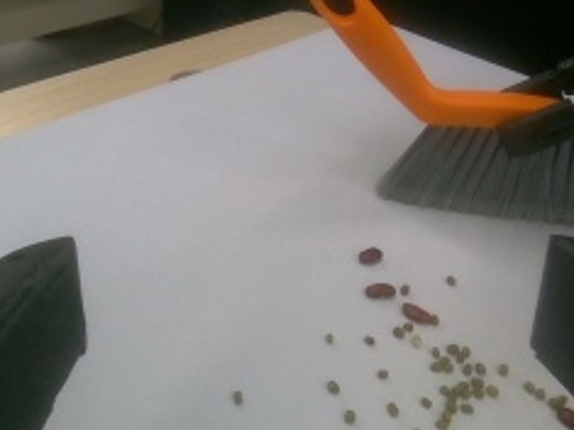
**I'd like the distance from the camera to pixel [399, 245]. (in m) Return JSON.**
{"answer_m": 0.319}

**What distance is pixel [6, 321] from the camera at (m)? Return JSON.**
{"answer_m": 0.067}

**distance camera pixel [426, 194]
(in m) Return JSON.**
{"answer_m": 0.353}

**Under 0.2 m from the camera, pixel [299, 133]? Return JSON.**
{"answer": false}

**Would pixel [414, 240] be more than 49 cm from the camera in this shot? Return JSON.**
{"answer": false}

